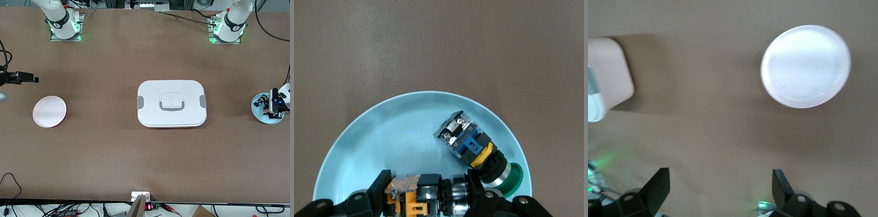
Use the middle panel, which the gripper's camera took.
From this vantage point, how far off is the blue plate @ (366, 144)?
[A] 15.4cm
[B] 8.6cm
A
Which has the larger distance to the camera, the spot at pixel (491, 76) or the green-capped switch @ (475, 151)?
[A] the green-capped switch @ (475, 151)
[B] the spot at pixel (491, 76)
B
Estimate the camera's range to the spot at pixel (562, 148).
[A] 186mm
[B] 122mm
A
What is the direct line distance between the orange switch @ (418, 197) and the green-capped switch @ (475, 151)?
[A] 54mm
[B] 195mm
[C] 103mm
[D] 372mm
A
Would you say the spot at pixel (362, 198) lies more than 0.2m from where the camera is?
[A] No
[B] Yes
A
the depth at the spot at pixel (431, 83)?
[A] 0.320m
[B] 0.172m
B
